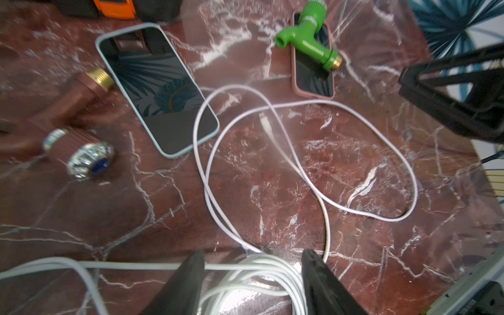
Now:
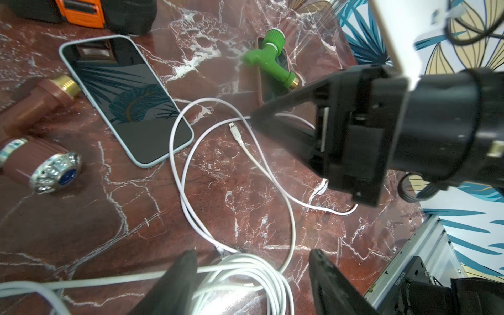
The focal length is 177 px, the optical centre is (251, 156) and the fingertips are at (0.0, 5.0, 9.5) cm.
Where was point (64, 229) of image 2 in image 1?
[100, 213]
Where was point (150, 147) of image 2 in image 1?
[176, 137]
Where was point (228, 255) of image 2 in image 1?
[252, 254]
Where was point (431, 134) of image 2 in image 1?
out of view
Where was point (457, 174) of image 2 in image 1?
out of view
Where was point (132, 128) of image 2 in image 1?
[159, 118]
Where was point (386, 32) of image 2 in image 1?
out of view
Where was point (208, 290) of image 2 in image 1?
[228, 288]
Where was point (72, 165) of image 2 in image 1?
[103, 155]
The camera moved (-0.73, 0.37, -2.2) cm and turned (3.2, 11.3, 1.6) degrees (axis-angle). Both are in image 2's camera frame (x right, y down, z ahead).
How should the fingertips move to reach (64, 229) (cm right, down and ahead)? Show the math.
In image 1: (100, 213)
Lens distortion: small
Without the rotation = (100, 213) rotated by (-3.2, -11.3, -1.6) degrees = (24, 245)
Parallax in x = 24 − 64 = -40 px
Pixels from centre = 24 − 251 = -227 px
Depth = (focal length × move right − pixels from centre × move ahead) / parallax = (177 × (-0.73) − (-227) × (-2.2)) / (-40) = (-129.21 − 499.4) / (-40) = -628.61 / (-40) = 15.7 cm
Right of the camera ≈ -16.7 cm
Down from the camera ≈ 6.1 cm
From the fingertips = (right, down, depth) − fingertips = (-16.7, 6.1, 15.7) − (0.0, 5.0, 9.5) = (-16.7, 1.1, 6.2) cm
Would the fingertips close on that exact spot? no
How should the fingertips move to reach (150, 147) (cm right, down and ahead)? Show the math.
In image 1: (176, 137)
Lens distortion: small
Without the rotation = (176, 137) rotated by (-3.2, -11.3, -1.6) degrees = (130, 148)
Parallax in x = 130 − 150 = -20 px
Pixels from centre = 130 − 251 = -121 px
Depth = (focal length × move right − pixels from centre × move ahead) / parallax = (177 × (-0.73) − (-121) × (-2.2)) / (-20) = (-129.21 − 266.2) / (-20) = -395.41 / (-20) = 19.8 cm
Right of the camera = (x − centre x) × depth / focal length = (150 − 251) × 19.8 / 177 = -11.3 cm
Down from the camera = (y − centre y) × depth / focal length = (147 − 156) × 19.8 / 177 = -1.0 cm
From the fingertips = (right, down, depth) − fingertips = (-11.3, -1.0, 19.8) − (0.0, 5.0, 9.5) = (-11.3, -6.0, 10.3) cm
Would the fingertips close on that exact spot? no
